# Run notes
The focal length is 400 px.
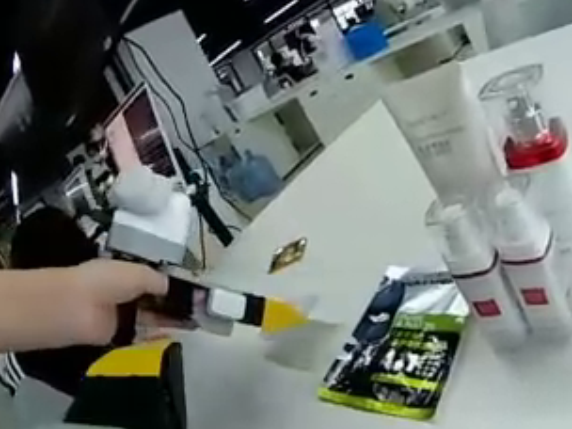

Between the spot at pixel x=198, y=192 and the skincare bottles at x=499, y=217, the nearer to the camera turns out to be the skincare bottles at x=499, y=217.
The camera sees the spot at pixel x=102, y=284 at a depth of 278 mm.
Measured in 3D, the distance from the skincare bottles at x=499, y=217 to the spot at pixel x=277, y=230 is 546 mm.
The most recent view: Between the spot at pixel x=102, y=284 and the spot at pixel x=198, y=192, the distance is 544 mm.
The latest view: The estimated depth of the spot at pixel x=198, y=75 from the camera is 4600 mm.
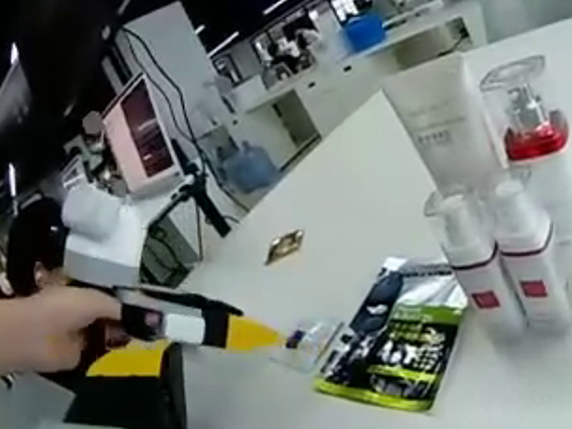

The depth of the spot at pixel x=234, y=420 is 340 mm.
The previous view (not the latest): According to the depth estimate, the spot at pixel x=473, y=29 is 1997 mm from the camera.
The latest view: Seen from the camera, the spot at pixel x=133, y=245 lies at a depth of 293 mm.
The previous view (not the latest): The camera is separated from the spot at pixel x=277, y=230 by 714 mm.
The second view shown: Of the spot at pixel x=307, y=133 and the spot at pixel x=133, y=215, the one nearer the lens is the spot at pixel x=133, y=215.
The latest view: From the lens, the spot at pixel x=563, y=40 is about 643 mm away.
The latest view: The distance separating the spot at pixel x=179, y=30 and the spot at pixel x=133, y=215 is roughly 4931 mm.
